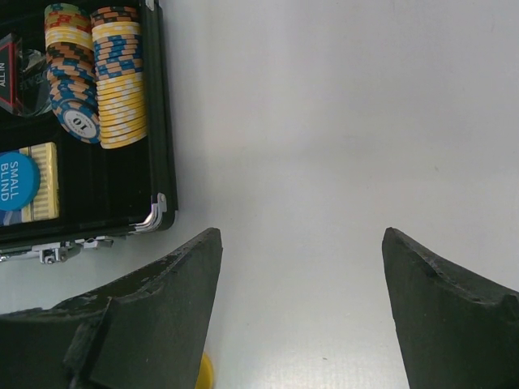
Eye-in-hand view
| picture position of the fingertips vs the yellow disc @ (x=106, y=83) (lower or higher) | Lower |
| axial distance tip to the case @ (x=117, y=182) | 4.2in |
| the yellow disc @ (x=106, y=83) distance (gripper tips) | 8.8in |
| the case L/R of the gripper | Left |
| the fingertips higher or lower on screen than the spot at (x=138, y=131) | Lower |
